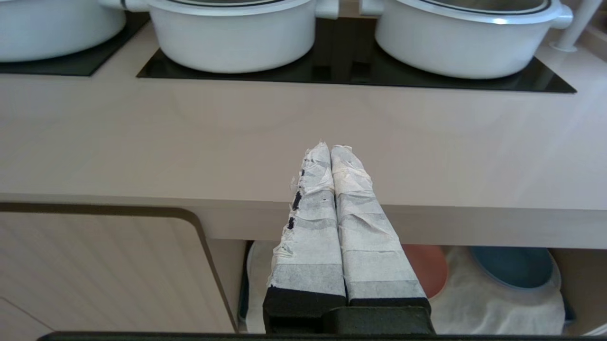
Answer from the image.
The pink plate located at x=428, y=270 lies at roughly 30.2 in from the camera.
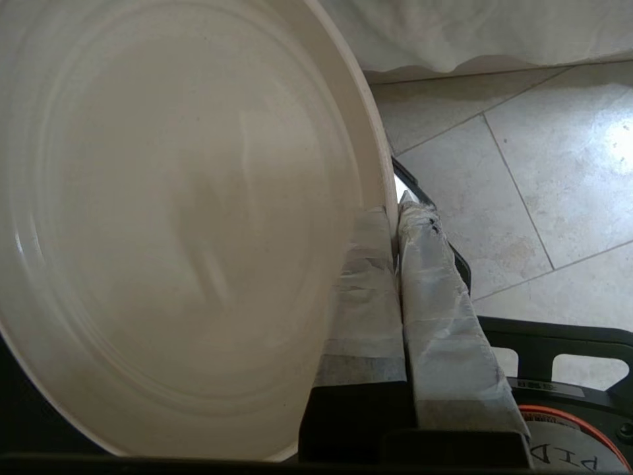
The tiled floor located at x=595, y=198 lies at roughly 28.4 in from the camera.
